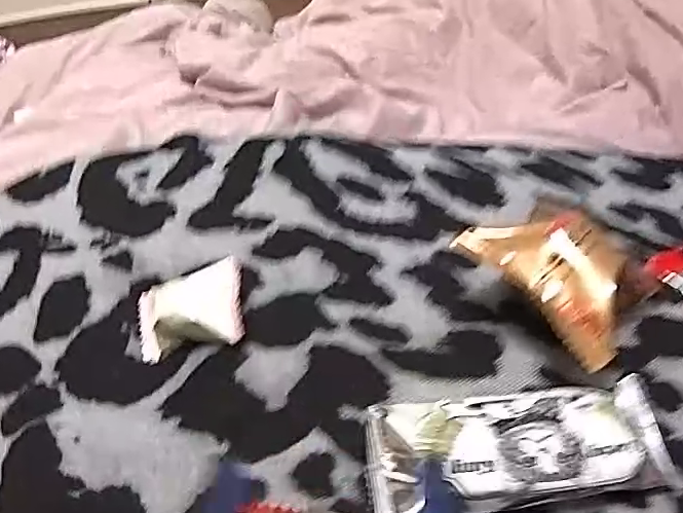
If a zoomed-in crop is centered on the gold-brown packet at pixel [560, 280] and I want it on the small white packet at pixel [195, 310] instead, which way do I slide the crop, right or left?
left

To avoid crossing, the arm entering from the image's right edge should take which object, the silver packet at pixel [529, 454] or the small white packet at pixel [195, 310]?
the silver packet

